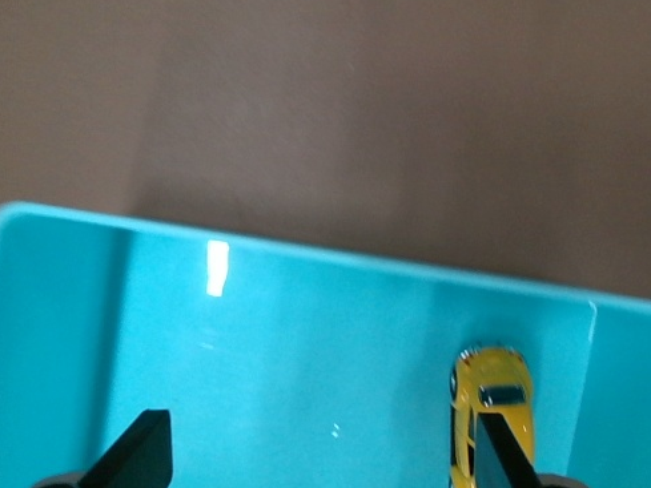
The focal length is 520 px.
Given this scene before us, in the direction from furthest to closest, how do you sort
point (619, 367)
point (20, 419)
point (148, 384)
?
point (148, 384) → point (619, 367) → point (20, 419)

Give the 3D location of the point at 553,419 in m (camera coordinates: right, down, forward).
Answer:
(0.142, 0.110, 0.315)

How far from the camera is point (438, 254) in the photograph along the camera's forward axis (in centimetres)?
31.0

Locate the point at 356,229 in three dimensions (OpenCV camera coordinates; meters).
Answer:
(0.019, -0.009, 0.308)

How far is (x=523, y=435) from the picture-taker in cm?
26.6

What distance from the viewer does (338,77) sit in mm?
300

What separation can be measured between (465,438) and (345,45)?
233 mm

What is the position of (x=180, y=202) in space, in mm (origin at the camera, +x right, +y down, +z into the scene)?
(-85, -24, 307)

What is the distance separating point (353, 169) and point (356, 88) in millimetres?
48

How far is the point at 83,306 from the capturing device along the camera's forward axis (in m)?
0.28

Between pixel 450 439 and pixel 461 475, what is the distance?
1.05 inches

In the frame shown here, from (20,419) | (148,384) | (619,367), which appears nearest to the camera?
(20,419)

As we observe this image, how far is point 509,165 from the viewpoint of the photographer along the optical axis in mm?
304

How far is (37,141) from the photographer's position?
304 millimetres

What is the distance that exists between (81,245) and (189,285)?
64 millimetres

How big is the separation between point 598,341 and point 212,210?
0.809 ft

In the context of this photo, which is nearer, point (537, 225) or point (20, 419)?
point (20, 419)

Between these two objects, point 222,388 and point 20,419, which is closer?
point 20,419

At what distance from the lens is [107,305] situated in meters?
0.31

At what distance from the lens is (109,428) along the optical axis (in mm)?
320

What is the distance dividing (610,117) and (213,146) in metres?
0.24

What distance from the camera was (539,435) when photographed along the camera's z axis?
0.32 meters
